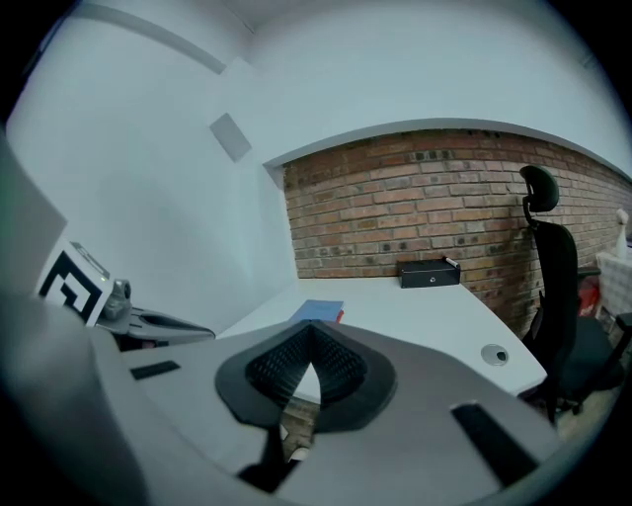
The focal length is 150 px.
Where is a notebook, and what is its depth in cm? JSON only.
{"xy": [317, 312], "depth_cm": 46.6}
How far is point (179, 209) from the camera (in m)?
0.459
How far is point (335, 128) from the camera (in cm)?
53.1
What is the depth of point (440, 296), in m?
0.408
